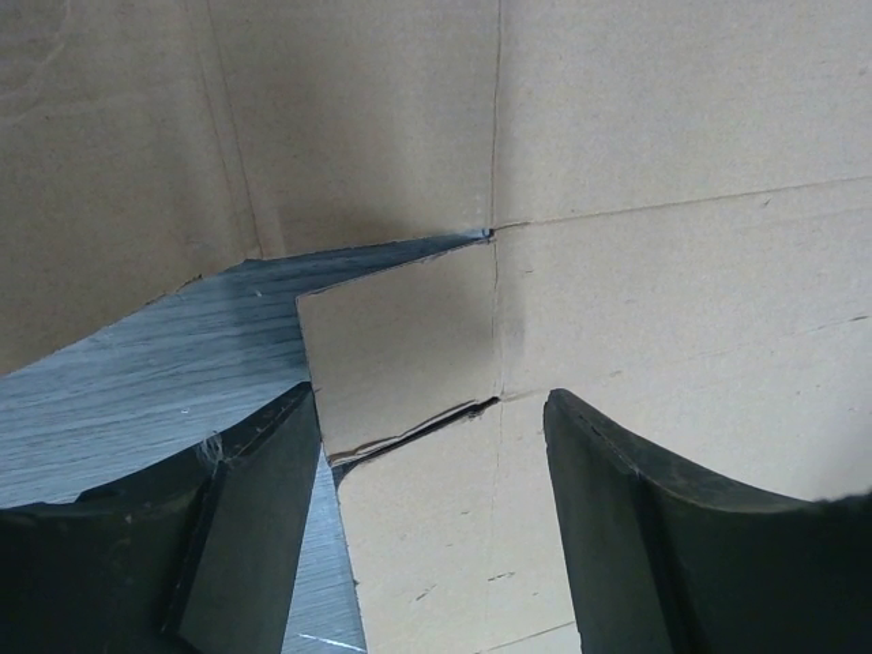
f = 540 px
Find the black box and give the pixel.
Not in this picture
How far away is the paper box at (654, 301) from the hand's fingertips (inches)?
3.2
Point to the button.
Not found
